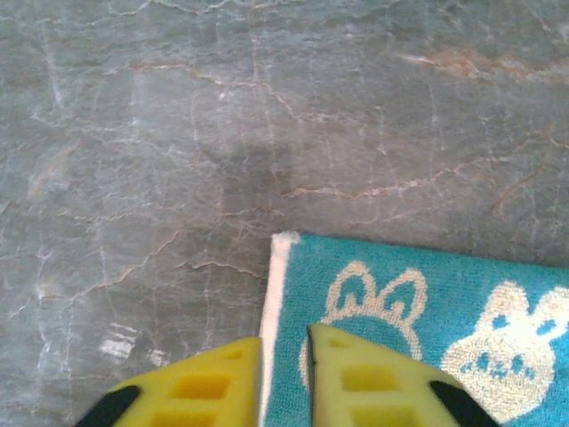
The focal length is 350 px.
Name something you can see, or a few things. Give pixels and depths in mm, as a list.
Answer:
- towel (428, 303): 145 mm

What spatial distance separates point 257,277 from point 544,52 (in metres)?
0.147

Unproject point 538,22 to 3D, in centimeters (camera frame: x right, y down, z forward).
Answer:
(10.3, -7.6, 13.8)

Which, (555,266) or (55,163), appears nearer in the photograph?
(55,163)

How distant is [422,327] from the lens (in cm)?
14.6

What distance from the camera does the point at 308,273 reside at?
14.1 cm

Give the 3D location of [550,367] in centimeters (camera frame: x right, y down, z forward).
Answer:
(11.8, 6.7, 15.1)

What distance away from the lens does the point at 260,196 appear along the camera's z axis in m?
0.138

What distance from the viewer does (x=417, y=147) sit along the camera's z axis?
0.141 meters

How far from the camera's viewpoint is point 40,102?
5.03 inches

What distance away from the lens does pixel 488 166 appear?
0.472 ft

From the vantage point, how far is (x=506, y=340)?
148 mm

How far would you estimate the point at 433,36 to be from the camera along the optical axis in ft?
0.446

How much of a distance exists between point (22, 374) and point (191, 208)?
0.096 metres

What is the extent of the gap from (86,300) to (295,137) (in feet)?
0.343

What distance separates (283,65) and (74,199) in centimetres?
9.5
